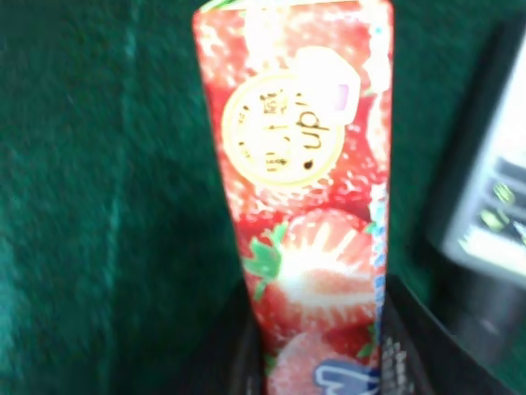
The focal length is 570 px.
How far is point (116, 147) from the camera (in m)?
0.243
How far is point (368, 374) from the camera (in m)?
0.082
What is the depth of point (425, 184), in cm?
25.0
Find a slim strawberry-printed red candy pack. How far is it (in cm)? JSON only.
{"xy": [295, 63], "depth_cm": 7.2}
